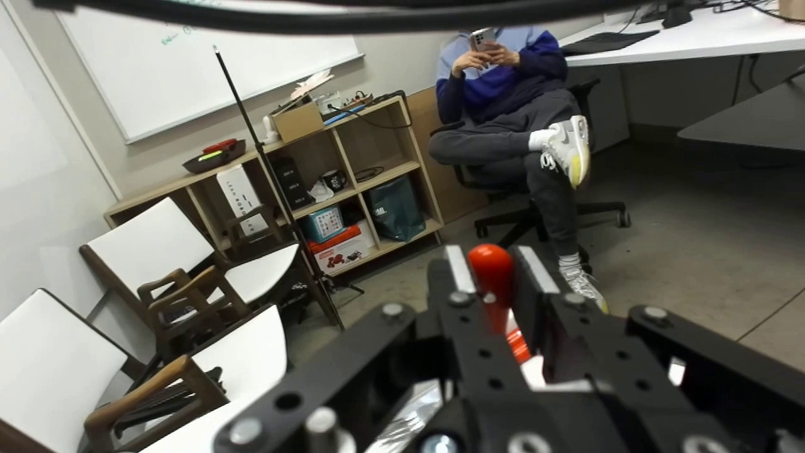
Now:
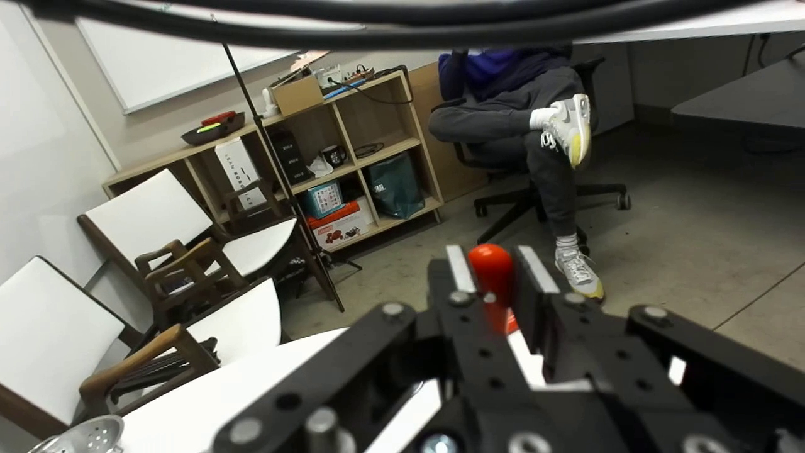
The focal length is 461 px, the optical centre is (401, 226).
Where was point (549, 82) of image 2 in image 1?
[546, 104]
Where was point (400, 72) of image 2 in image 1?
[399, 97]
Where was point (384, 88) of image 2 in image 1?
[383, 113]
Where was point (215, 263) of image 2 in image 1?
[218, 290]
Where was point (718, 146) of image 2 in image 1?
[714, 162]
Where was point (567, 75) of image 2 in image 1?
[563, 97]
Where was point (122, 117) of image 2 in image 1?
[124, 147]
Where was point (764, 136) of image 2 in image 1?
[771, 159]
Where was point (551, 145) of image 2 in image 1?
[550, 165]
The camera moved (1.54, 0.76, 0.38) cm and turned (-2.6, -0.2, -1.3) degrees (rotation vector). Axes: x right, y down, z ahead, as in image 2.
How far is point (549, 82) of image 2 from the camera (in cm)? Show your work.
Same point in image 1: (546, 104)
Lens distortion: small
With the camera's turn undone = (546, 104) rotated by (2.6, 0.2, 1.3) degrees = (553, 85)
Shift in x = 553 - 549 = 4 px, too small to triangulate
Depth ≈ 169.7 cm
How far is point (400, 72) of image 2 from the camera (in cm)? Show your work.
Same point in image 1: (399, 97)
Lens distortion: small
With the camera's turn undone = (399, 97) rotated by (2.6, 0.2, 1.3) degrees = (404, 74)
Shift in x = 404 - 400 = 4 px, too small to triangulate
Depth ≈ 208.7 cm
